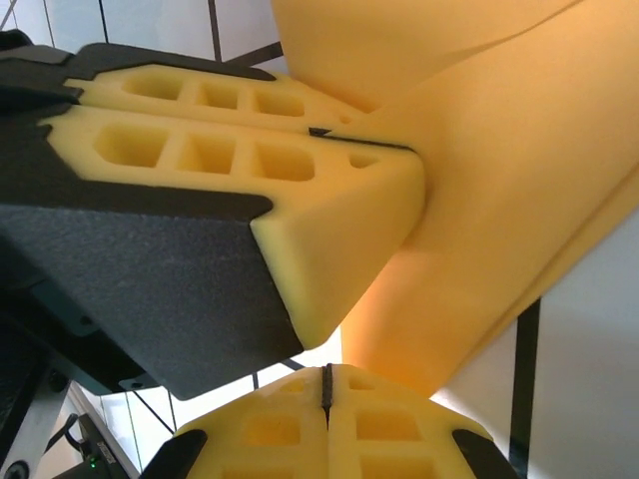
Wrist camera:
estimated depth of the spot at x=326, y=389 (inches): 3.0
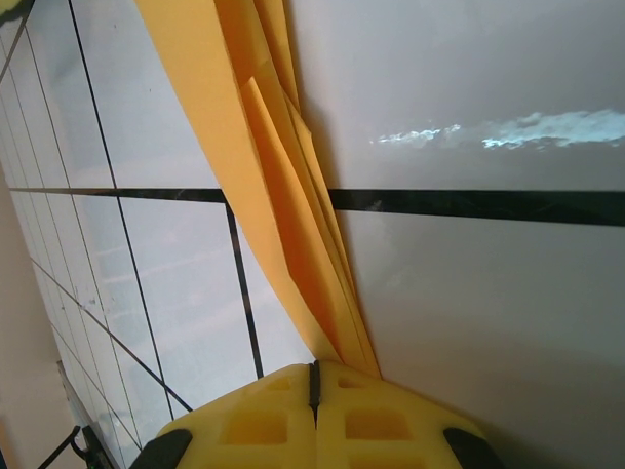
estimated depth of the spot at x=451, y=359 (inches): 2.7
